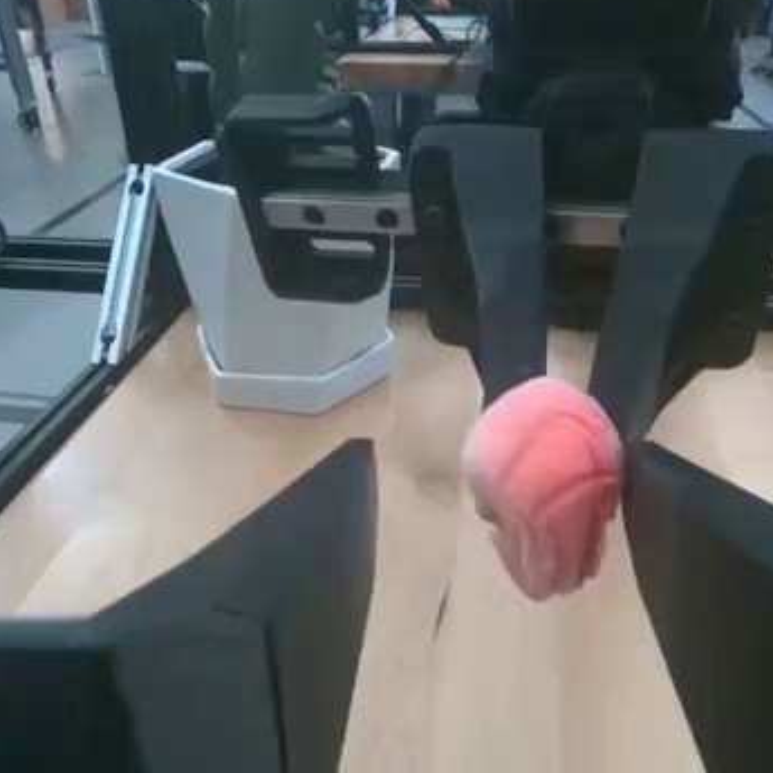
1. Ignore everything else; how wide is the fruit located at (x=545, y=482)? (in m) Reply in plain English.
roughly 0.023 m
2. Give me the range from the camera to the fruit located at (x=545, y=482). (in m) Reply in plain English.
I'd estimate 0.105 m.
